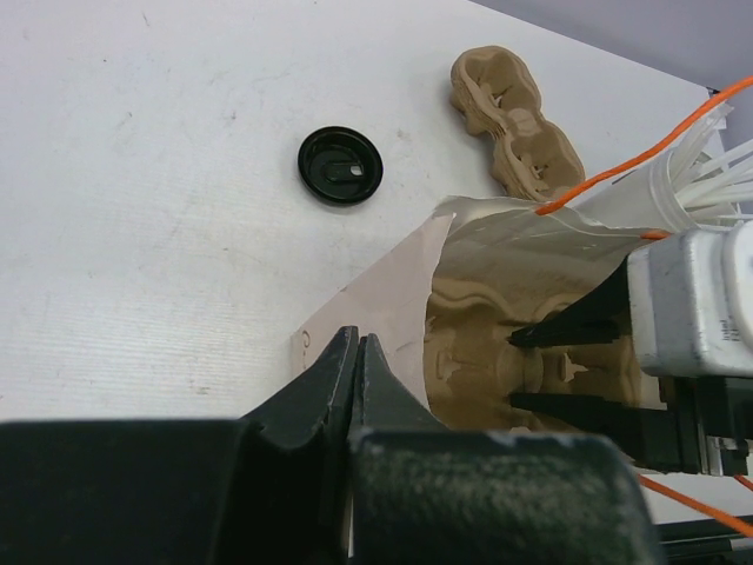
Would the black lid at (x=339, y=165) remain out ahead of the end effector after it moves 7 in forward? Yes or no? yes
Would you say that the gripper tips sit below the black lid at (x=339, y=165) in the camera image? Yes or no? yes
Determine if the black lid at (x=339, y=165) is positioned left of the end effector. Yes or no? yes
